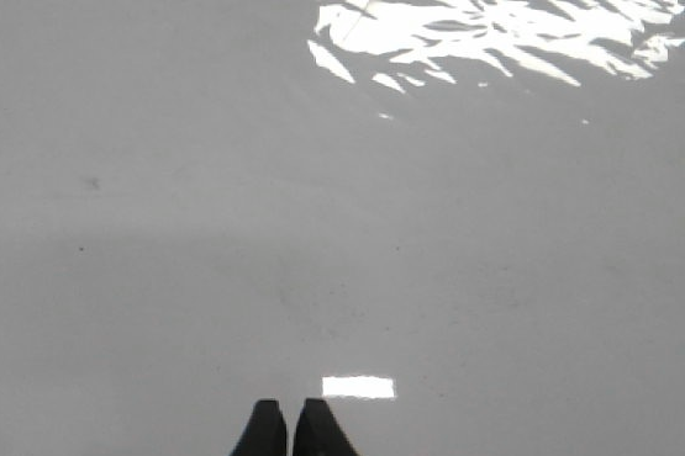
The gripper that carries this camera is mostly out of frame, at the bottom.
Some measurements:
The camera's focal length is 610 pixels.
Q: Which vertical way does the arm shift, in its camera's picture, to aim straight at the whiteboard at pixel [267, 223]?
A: up
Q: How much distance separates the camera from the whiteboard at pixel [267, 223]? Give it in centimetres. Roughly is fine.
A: roughly 16 centimeters
